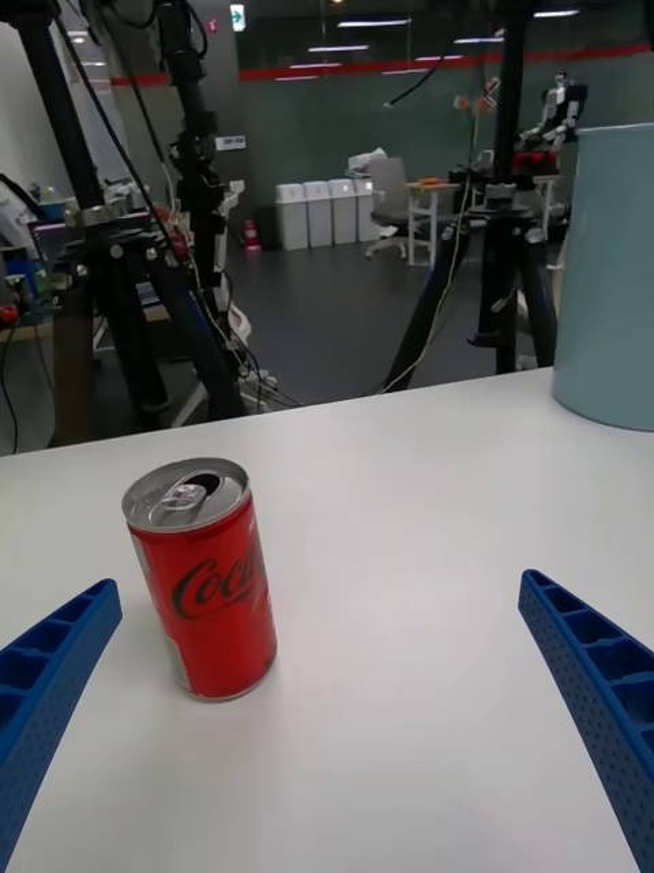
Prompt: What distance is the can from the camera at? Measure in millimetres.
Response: ~210 mm.

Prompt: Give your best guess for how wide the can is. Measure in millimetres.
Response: ~49 mm.

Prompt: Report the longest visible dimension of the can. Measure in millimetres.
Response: ~110 mm.

